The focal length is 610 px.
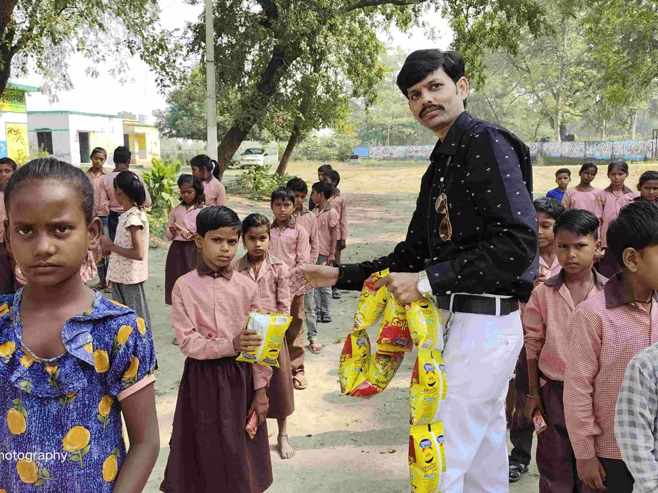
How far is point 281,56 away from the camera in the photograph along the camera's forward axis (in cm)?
1538

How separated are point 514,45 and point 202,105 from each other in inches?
321

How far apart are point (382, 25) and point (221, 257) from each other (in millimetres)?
15266

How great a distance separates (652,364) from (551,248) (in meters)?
2.13

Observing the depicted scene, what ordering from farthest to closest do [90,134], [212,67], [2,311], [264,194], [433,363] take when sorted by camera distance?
1. [90,134]
2. [264,194]
3. [212,67]
4. [433,363]
5. [2,311]

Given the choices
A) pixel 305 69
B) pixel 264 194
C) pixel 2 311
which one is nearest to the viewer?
pixel 2 311

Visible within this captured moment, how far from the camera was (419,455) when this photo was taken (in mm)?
1947

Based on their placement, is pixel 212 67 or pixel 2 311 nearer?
pixel 2 311

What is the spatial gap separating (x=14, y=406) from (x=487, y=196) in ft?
4.98

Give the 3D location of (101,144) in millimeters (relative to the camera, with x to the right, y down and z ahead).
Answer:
(-15935, -7142, 42787)

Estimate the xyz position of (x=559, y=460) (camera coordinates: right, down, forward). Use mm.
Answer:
(1031, 956, 2691)

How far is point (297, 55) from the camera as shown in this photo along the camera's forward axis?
14.9m

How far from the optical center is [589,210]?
7.04 metres

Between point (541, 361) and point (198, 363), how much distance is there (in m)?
1.68

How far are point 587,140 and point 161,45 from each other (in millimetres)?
39869

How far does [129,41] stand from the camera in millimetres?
11584

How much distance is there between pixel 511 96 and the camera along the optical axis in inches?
2230

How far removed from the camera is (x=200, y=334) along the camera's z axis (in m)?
3.04

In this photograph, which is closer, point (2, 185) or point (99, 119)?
point (2, 185)

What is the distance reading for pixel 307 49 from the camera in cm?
1426

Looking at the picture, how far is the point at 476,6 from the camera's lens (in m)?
14.5

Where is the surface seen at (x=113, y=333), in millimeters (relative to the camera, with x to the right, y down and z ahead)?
(-526, 212, 1487)
